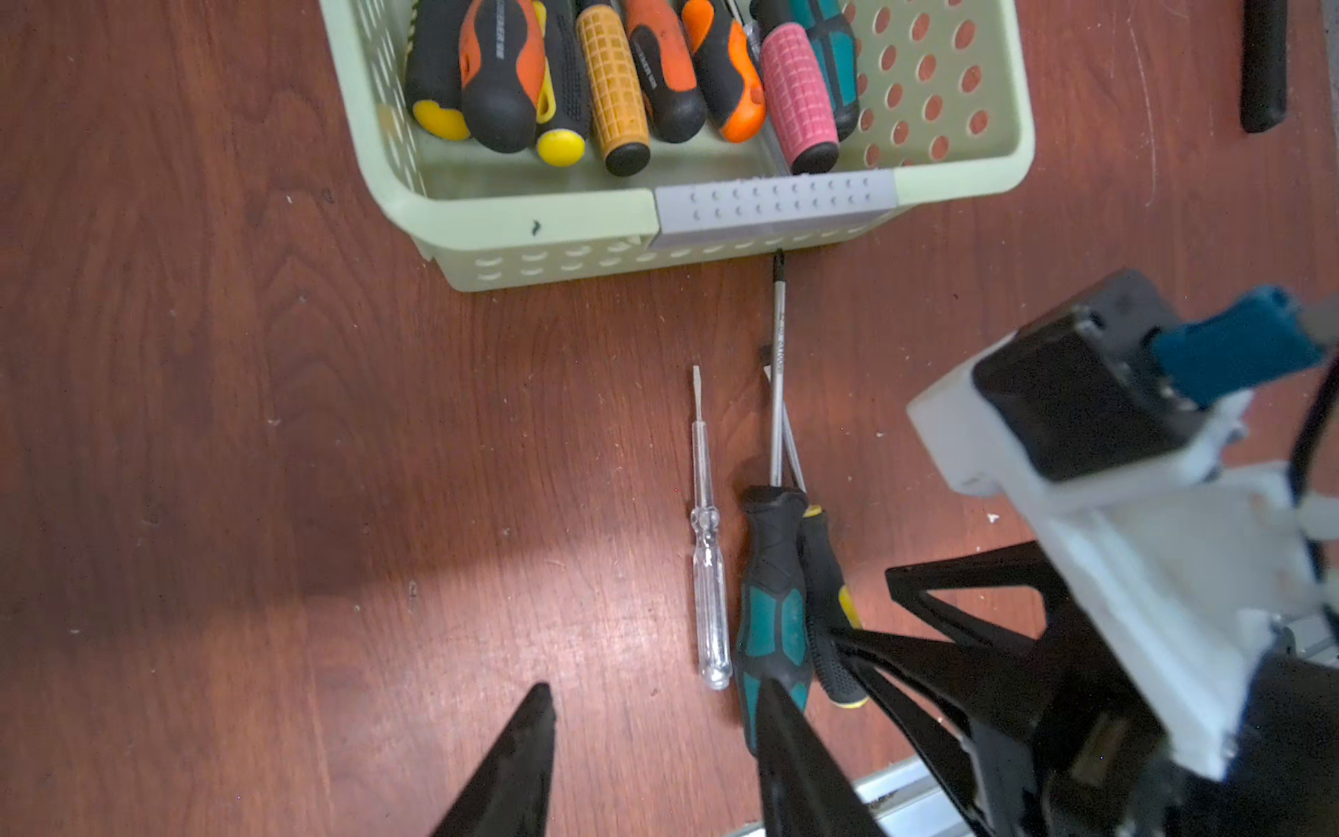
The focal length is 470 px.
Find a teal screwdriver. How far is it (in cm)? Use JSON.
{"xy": [769, 649], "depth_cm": 19.5}
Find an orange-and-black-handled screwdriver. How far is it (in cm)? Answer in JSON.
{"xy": [499, 30], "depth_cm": 14.3}
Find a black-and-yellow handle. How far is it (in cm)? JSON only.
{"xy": [425, 100], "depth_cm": 15.7}
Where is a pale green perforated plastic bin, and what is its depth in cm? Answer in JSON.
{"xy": [513, 222], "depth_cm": 10.8}
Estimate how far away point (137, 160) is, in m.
0.15
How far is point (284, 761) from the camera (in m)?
0.16
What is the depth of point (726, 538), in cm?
21.3
